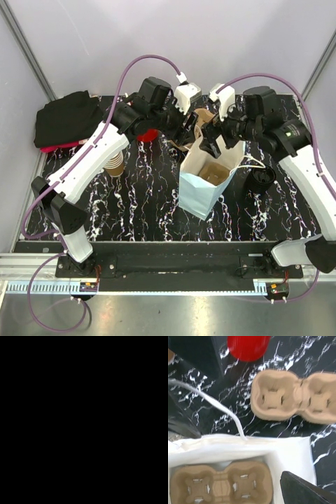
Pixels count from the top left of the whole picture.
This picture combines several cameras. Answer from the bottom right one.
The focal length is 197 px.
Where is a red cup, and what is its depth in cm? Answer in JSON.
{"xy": [248, 341], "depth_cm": 43.4}
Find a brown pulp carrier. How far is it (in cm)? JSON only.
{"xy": [221, 487], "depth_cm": 41.8}
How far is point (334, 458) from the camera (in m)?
0.473
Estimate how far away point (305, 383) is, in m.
0.429
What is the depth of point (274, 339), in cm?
51.5
